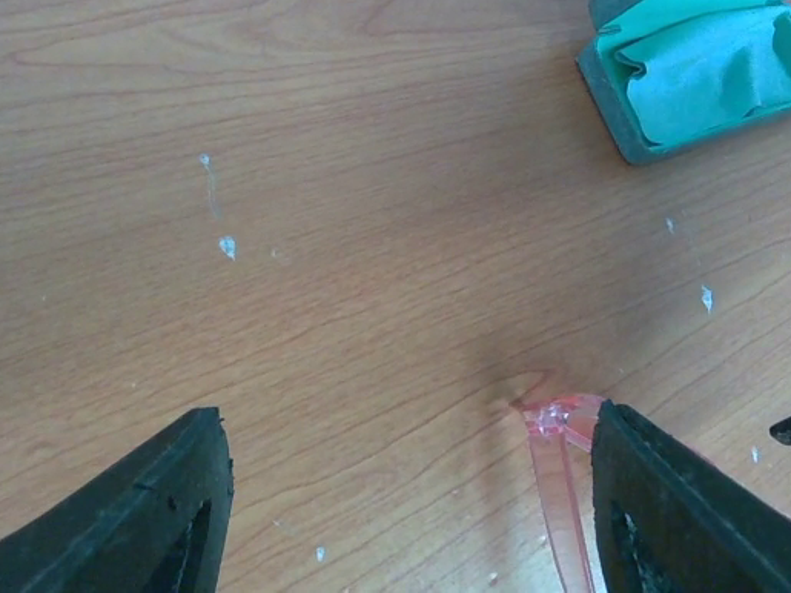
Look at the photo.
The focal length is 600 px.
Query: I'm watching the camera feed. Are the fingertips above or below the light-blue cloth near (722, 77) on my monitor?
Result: Below.
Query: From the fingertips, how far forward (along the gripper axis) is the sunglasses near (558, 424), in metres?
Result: 0.111 m.
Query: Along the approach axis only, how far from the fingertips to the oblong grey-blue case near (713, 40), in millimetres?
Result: 262 mm.
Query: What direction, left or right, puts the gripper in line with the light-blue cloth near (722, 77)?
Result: Right.
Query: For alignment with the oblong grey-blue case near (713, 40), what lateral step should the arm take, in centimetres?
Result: 16.4 cm right.
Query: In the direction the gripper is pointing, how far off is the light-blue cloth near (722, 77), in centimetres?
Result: 26.9 cm.
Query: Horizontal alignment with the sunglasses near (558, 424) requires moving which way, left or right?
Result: Right.
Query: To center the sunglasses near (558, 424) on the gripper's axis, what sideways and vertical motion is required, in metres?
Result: 0.060 m right; 0.099 m down.
